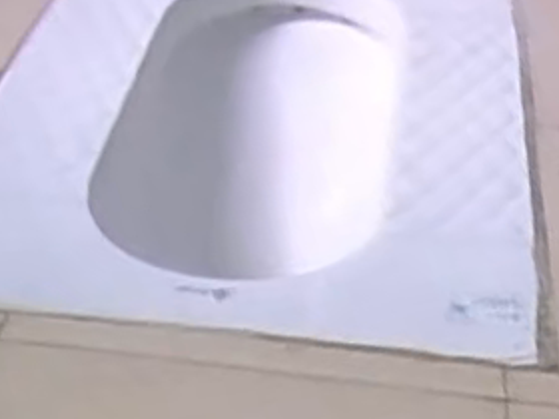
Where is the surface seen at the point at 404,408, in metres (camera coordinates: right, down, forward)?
(0.070, 0.111, 0.653)

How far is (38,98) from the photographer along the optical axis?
2.911 feet

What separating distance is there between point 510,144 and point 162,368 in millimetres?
355

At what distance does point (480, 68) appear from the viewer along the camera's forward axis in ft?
3.15

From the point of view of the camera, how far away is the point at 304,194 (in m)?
1.21

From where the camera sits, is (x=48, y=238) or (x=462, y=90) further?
(x=462, y=90)

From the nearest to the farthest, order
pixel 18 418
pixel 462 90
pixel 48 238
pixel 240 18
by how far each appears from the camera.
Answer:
pixel 18 418 < pixel 48 238 < pixel 462 90 < pixel 240 18

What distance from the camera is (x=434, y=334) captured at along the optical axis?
707 millimetres

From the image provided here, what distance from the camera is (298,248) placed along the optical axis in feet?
4.01

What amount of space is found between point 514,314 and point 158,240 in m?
0.55

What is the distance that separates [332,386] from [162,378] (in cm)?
9.8

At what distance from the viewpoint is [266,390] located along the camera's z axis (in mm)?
660

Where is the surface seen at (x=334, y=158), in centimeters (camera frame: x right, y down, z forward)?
(5.8, -5.4, 120.0)

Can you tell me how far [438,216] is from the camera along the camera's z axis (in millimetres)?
800

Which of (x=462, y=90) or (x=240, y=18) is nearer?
(x=462, y=90)

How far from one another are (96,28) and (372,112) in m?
0.32

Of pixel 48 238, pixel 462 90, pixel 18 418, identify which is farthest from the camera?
pixel 462 90

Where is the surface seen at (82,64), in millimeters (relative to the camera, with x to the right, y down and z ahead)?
(-163, -120, 940)

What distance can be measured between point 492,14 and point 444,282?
0.38m

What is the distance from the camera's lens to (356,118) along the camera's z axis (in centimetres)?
118.2

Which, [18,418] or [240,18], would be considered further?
[240,18]

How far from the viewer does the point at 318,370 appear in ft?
2.21

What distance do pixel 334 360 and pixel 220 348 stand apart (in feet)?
0.22
